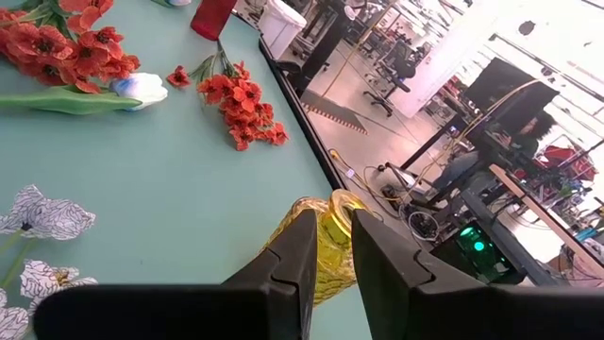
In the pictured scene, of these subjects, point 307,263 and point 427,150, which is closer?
point 307,263

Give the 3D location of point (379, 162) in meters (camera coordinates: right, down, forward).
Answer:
(0.854, -0.096, 3.459)

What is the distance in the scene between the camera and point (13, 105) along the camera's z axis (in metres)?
0.214

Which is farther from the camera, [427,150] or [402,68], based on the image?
[402,68]

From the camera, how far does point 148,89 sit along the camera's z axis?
0.944ft

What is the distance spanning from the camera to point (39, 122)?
22.2 centimetres

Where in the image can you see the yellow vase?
[332,274]

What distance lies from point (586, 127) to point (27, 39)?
3909 mm

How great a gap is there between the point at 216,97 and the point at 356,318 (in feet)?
0.971

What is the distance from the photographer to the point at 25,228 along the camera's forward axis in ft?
0.544

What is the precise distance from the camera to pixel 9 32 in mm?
222

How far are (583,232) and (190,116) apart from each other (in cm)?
309.8

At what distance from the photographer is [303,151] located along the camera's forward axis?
0.465m

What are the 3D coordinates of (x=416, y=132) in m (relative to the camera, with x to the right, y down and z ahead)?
(1.639, -0.566, 4.447)

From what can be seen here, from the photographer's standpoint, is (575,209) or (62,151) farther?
(575,209)

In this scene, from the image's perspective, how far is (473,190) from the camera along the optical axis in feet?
9.090

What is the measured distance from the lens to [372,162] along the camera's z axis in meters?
3.322

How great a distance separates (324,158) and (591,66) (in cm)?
381.6
